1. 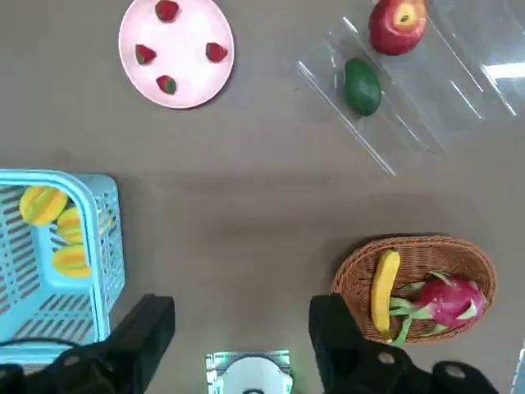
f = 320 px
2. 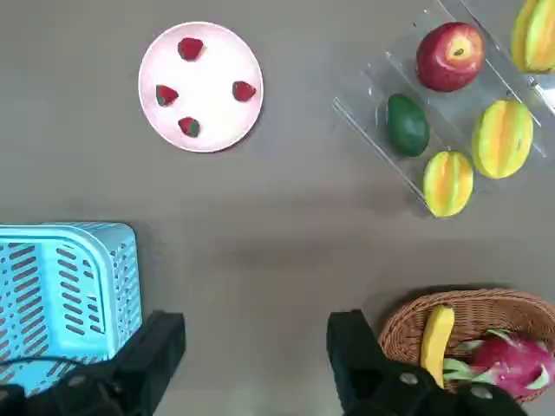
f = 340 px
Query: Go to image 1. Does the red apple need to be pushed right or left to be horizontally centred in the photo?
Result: Left.
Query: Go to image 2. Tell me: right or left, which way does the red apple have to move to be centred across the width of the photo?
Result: Left.
